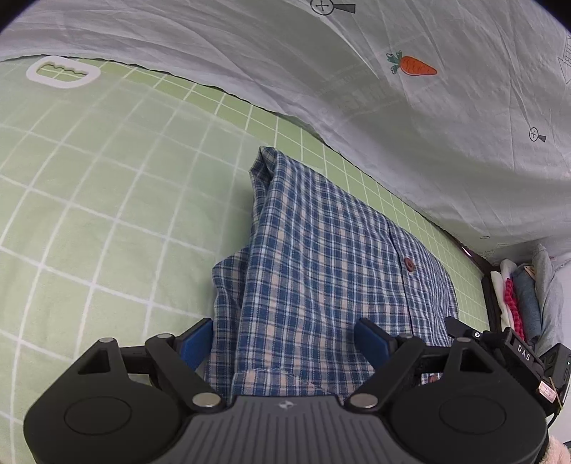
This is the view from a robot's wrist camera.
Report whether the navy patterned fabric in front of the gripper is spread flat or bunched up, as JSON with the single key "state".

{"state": "bunched up"}

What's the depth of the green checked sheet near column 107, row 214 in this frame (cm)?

14.4

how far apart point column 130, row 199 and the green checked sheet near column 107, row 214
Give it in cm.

2.0

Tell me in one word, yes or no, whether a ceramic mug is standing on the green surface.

No

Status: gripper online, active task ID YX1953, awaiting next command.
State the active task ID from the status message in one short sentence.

The active task ID is YX1953.

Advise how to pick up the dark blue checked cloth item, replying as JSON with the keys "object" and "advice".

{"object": "dark blue checked cloth item", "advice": "Pinch a layer of the fabric gently, avoid pulling on the button, and lift slowly so it doesn't snag."}

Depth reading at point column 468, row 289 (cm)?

52.6

